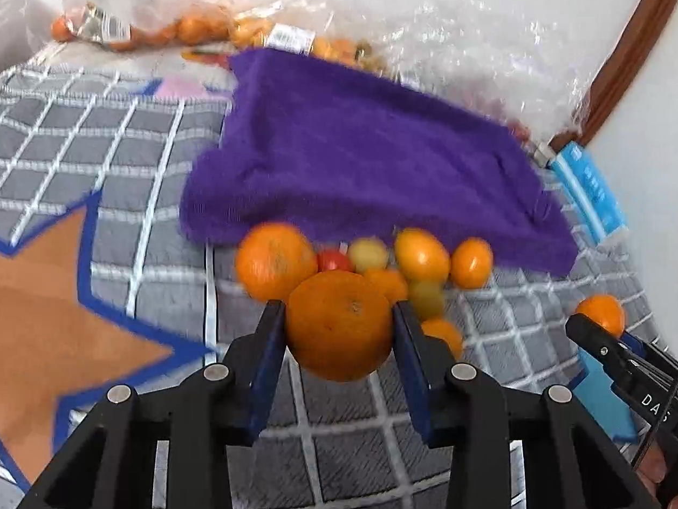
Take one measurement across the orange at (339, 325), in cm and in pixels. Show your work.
True size ≈ 3.9 cm
Opposite edges: (339, 270), (339, 381)
Apparent size = 381 - 270 = 111 px
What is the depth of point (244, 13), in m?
0.343
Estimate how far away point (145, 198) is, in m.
0.175
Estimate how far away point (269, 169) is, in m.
0.182
